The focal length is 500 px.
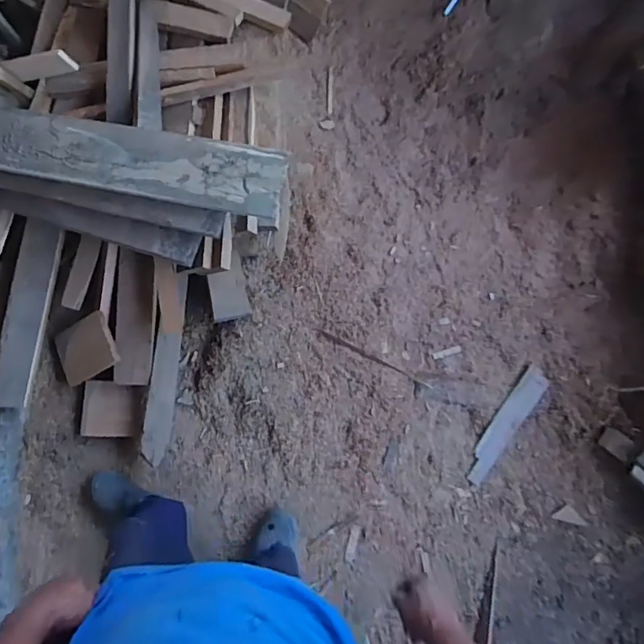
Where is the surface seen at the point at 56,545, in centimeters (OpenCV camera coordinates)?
(-74.1, 61.2, 132.7)

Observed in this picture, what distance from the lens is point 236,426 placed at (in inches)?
57.02

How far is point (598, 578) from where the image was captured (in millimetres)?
1473

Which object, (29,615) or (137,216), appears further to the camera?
(137,216)

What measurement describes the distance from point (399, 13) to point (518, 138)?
55.7cm

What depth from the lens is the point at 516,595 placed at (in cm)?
144.3

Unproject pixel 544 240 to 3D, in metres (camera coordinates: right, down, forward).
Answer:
(0.643, -0.255, 1.590)

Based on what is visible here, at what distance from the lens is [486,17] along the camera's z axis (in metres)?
1.539

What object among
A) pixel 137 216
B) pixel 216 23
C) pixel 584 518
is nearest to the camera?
pixel 137 216

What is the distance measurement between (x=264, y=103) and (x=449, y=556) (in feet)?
4.484

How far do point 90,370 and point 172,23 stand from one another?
1.050 meters

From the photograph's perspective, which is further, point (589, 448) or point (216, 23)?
point (589, 448)

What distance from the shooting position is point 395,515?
1.452 meters

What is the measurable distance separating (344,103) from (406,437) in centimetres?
106.0

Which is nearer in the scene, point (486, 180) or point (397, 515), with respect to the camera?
point (397, 515)

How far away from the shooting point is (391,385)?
1463mm

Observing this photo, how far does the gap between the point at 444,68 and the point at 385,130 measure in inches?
10.25

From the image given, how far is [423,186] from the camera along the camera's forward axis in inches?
63.20

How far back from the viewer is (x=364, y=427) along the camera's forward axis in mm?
1458

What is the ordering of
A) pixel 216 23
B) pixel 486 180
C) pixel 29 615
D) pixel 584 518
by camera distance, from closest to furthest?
pixel 29 615, pixel 216 23, pixel 584 518, pixel 486 180

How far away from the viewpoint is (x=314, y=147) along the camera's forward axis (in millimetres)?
1527

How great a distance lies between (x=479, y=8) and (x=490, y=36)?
0.306 ft

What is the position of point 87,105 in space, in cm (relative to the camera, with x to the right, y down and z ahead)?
(-71.6, -66.3, 137.5)
